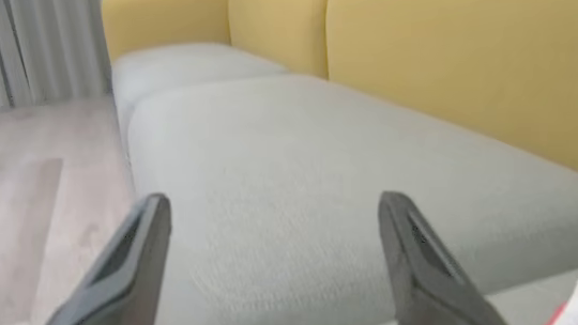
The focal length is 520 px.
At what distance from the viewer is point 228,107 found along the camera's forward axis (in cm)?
112.4

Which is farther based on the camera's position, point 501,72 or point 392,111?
point 392,111

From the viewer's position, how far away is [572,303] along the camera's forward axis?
1.116 ft

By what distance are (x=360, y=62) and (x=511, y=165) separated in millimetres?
719

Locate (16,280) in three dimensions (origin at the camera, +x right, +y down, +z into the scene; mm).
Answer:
(-642, 279, 1203)

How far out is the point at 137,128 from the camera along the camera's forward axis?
1.221 m

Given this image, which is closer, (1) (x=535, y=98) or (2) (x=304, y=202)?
(2) (x=304, y=202)

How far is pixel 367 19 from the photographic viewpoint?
4.314 feet

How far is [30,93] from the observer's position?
3.227 metres

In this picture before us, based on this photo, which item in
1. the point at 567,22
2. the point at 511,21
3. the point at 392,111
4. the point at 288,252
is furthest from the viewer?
the point at 392,111

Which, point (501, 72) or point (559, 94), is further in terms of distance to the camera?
point (501, 72)

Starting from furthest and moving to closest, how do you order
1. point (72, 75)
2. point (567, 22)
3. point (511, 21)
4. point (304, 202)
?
point (72, 75) → point (511, 21) → point (567, 22) → point (304, 202)

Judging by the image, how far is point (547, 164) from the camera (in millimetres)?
743

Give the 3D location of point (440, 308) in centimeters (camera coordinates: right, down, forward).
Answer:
(2.2, 2.1, 7.5)

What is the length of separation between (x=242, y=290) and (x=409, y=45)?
0.802 meters

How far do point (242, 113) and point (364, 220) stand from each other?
53.1 centimetres

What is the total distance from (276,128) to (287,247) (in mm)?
416

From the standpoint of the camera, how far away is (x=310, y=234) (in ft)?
1.848

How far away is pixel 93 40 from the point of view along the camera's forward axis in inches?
128.99

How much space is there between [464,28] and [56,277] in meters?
1.031

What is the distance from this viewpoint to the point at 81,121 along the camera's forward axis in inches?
105.41

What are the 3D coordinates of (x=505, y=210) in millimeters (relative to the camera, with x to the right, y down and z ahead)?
(248, 54, 601)

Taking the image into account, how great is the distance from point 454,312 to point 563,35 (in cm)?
80.6
